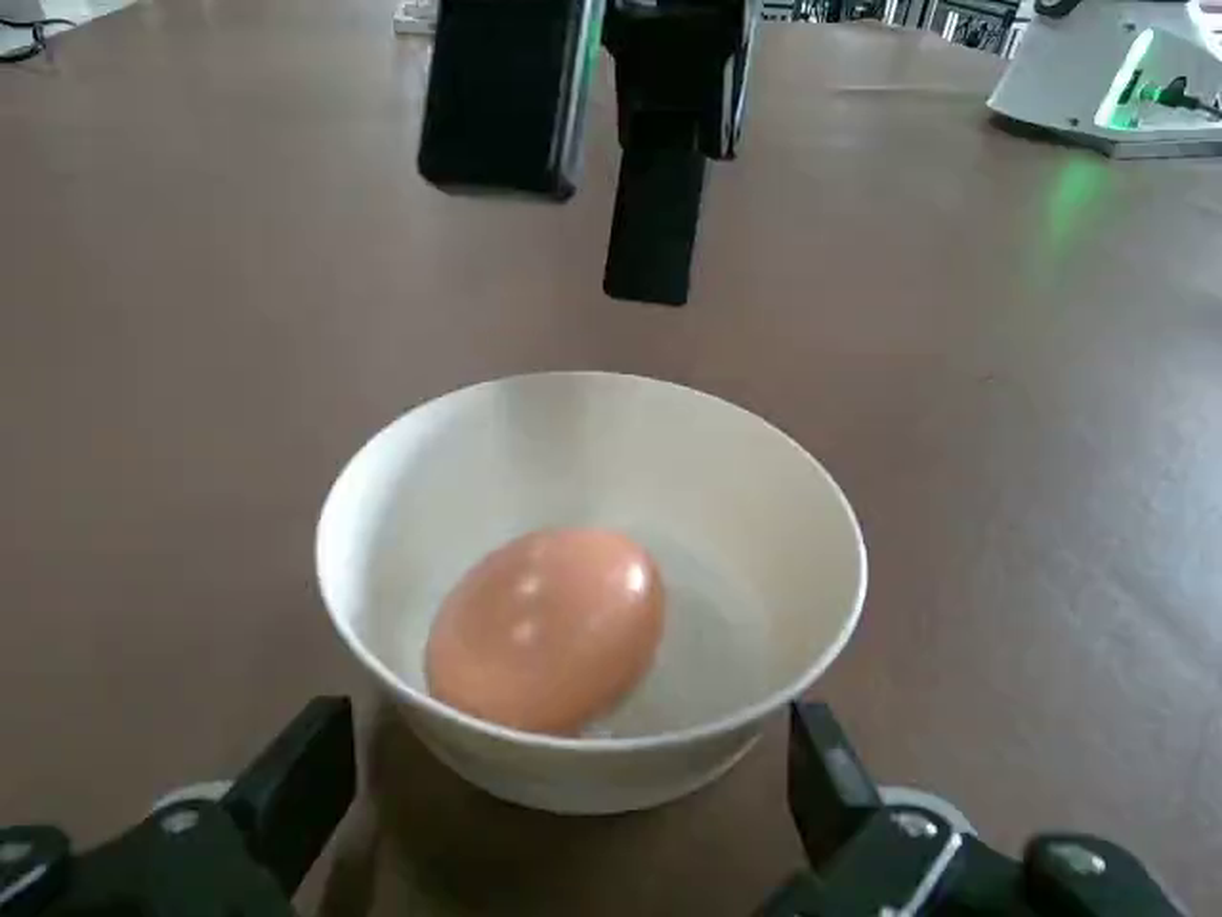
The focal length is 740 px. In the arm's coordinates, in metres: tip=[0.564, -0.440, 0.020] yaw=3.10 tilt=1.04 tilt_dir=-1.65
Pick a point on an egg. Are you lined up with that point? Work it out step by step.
Egg: pixel (548, 629)
Spot straight below the gripper: (574, 713)
Gap right in the image ≈ -0.007 m
Gap up in the image ≈ 0.014 m
Image right, in the arm's axes = (cos(yaw), sin(yaw)) = (cos(3.10), sin(3.10)) = (-0.999, 0.042)
Image up, in the arm's axes = (-sin(yaw), cos(yaw)) = (-0.042, -0.999)
Move = gap right × image right + gap up × image up = -0.007 × (-0.999, 0.042) + 0.014 × (-0.042, -0.999) = (0.006, -0.014) m
New position = tip + move = (0.564, -0.440) + (0.006, -0.014) = (0.570, -0.454) m
Distance to move = √(0.006² + (-0.014)²) = 0.015 m
Lined up (within 0.02 m)? 0.015 < 0.02, so yes
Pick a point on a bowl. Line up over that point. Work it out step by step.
Bowl: pixel (736, 554)
Spot straight below the gripper: (574, 713)
Gap right in the image ≈ 0.042 m
Gap up in the image ≈ 0.054 m
Image right, in the arm's axes = (cos(yaw), sin(yaw)) = (cos(3.10), sin(3.10)) = (-0.999, 0.042)
Image up, in the arm's axes = (-sin(yaw), cos(yaw)) = (-0.042, -0.999)
Move = gap right × image right + gap up × image up = 0.042 × (-0.999, 0.042) + 0.054 × (-0.042, -0.999) = (-0.044, -0.052) m
New position = tip + move = (0.564, -0.440) + (-0.044, -0.052) = (0.520, -0.492) m
Distance to move = √((-0.044)² + (-0.052)²) = 0.068 m
Lined up before moving (within 0.02 m)? 0.068 ≥ 0.02, so no
